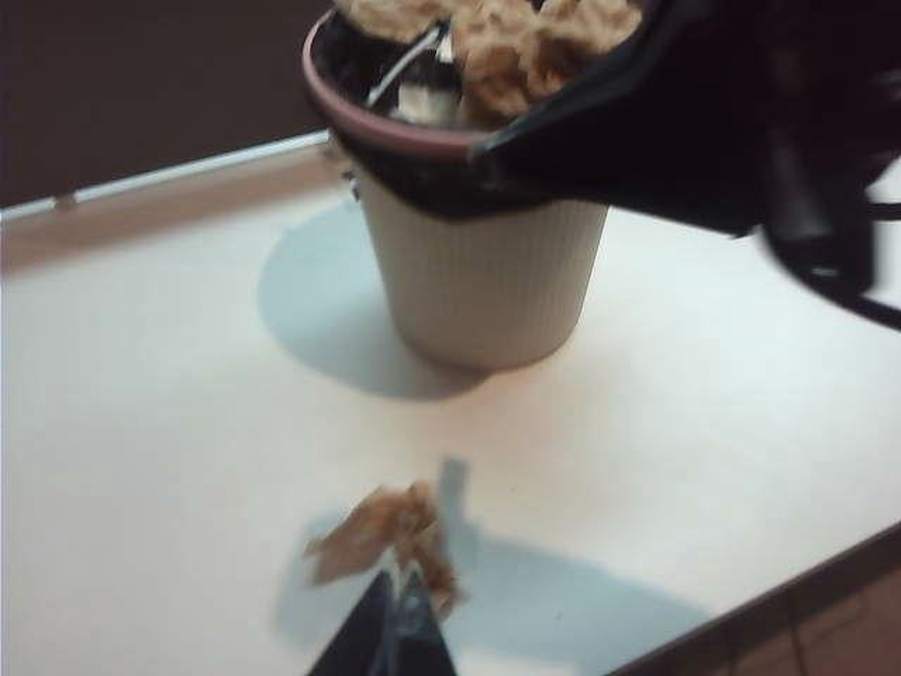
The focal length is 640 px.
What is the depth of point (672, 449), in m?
0.524
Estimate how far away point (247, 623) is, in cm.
44.4
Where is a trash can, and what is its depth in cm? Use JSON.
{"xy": [479, 282], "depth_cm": 47.9}
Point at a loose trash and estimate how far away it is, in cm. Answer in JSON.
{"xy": [382, 528], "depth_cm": 46.7}
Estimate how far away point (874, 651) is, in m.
1.093
